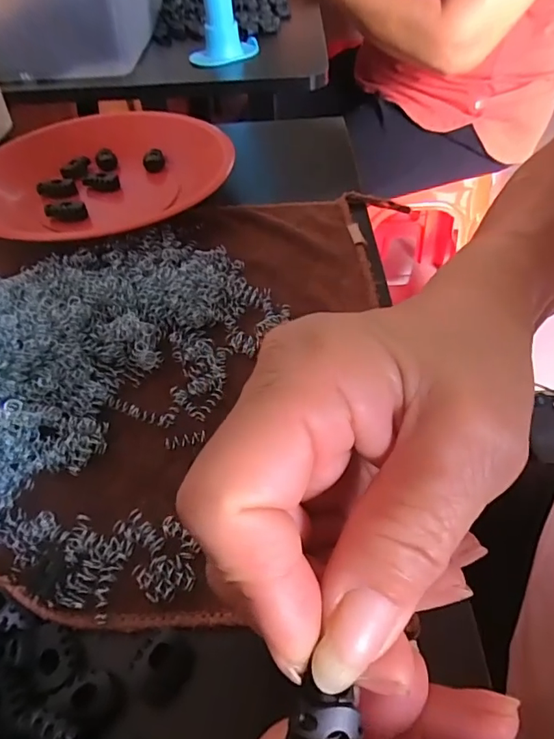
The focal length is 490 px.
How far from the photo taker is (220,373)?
0.819ft

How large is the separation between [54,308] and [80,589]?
0.484 feet

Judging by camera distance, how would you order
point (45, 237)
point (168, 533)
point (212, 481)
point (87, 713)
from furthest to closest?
1. point (45, 237)
2. point (168, 533)
3. point (87, 713)
4. point (212, 481)

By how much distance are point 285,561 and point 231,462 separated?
2.4 centimetres

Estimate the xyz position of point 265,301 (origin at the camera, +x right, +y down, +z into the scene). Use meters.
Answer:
(-0.007, -0.039, 0.283)

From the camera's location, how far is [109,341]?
25.9 centimetres

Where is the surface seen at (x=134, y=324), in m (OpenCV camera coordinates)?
(-0.077, -0.025, 0.266)

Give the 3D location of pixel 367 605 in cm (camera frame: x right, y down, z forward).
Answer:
(2.0, 5.2, 10.7)

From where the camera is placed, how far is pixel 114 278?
0.926 feet

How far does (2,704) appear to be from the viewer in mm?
157

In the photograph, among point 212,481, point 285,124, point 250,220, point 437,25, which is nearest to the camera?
point 212,481

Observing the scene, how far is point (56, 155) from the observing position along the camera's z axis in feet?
1.313

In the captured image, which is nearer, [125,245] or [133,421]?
[133,421]

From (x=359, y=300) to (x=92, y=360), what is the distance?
0.153 metres

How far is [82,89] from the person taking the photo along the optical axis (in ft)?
1.854

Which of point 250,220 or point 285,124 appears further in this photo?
point 285,124

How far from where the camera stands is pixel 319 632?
4.16 inches

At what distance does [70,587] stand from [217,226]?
0.791 ft

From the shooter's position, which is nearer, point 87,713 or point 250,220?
point 87,713

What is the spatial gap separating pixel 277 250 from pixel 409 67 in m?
0.669

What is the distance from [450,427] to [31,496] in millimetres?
183

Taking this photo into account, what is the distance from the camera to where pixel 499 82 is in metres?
0.773

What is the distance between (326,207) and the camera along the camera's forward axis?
348 millimetres
